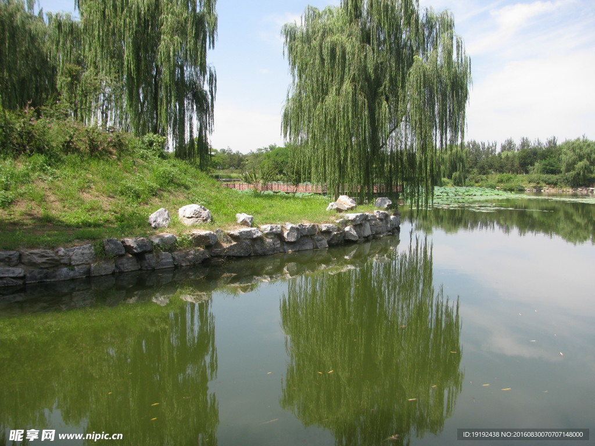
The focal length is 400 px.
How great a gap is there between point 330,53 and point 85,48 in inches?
280

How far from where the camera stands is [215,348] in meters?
3.88

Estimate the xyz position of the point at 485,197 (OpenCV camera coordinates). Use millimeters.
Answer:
(14137, -1945, 30219)

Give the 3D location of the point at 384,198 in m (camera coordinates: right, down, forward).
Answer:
(2.64, -0.73, 12.11)

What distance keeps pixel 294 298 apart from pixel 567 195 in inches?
1333

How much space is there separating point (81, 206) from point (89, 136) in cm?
265

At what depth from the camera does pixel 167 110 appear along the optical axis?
12.0 m

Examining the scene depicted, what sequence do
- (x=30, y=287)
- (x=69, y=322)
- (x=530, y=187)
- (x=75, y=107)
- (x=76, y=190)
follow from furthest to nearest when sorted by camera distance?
(x=530, y=187)
(x=75, y=107)
(x=76, y=190)
(x=30, y=287)
(x=69, y=322)

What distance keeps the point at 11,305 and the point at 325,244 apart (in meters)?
6.11

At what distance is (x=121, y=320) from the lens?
14.7 feet

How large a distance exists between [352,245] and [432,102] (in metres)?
4.78

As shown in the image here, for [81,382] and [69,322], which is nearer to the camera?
[81,382]

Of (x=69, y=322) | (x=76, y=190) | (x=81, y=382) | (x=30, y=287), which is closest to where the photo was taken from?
(x=81, y=382)

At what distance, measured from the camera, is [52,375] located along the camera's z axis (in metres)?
3.24

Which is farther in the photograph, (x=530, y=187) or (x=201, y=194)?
(x=530, y=187)

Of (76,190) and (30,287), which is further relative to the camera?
(76,190)

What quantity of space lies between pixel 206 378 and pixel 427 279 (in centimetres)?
455

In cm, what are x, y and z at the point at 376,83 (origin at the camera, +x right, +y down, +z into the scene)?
(236, -416, 1197)

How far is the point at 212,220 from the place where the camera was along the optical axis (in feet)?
26.2

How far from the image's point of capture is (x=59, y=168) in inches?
328

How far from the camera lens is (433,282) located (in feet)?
21.3

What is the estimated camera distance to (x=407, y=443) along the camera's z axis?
2588 millimetres

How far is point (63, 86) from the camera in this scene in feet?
40.4
